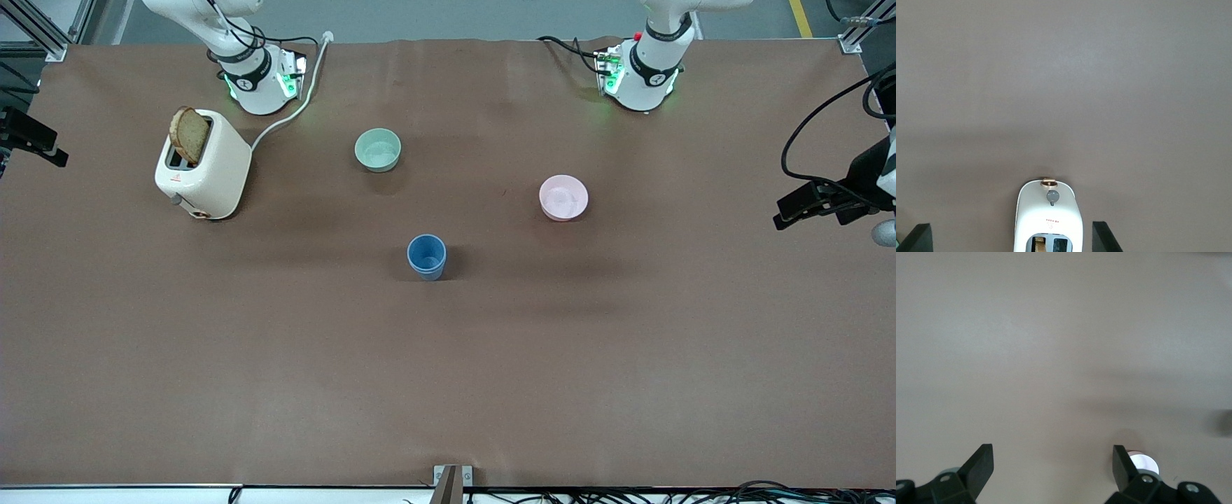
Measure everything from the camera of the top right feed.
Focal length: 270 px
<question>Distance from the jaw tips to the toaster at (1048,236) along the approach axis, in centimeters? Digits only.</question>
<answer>33.0</answer>
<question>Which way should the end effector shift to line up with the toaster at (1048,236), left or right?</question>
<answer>right</answer>
